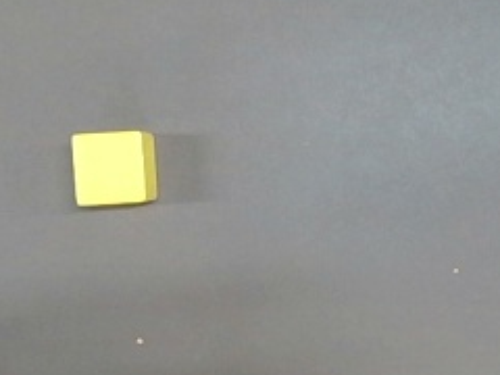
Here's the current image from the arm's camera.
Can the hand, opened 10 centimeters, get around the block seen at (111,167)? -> Yep
